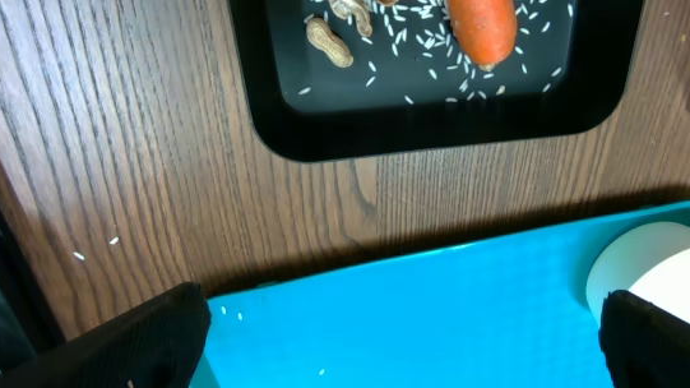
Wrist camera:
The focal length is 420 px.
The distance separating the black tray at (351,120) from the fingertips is 6 in.
